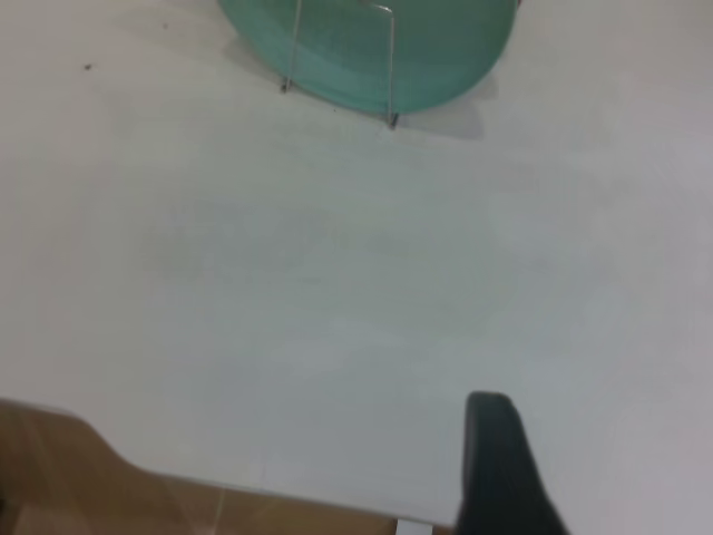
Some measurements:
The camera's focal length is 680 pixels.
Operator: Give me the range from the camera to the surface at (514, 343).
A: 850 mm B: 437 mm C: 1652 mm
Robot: B: 437 mm
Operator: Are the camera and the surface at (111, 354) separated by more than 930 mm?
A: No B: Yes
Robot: A: No
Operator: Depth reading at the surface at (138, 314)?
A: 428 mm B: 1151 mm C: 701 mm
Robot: A: 428 mm
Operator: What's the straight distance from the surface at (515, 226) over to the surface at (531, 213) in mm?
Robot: 17 mm.
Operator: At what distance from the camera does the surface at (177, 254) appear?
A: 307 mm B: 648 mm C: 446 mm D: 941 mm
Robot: C: 446 mm
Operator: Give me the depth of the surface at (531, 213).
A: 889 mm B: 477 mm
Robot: B: 477 mm
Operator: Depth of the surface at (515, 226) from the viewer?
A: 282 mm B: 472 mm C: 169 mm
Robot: B: 472 mm
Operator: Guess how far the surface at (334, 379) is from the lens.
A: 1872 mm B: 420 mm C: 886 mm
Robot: B: 420 mm
